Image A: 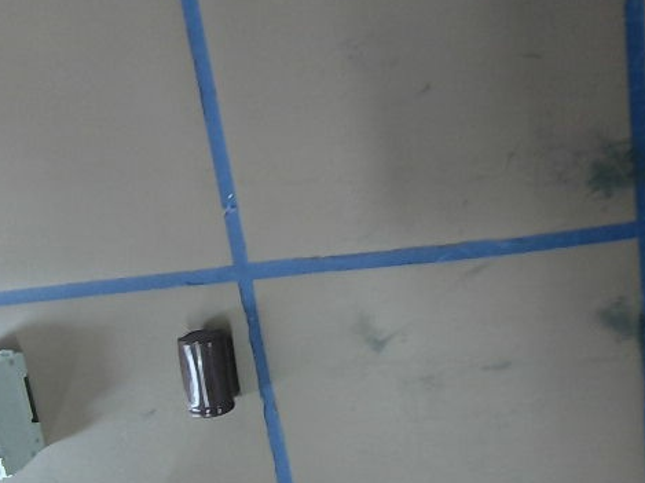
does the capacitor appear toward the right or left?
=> left
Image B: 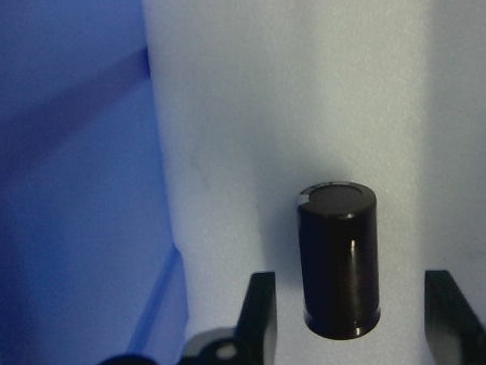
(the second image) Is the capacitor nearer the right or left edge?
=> right
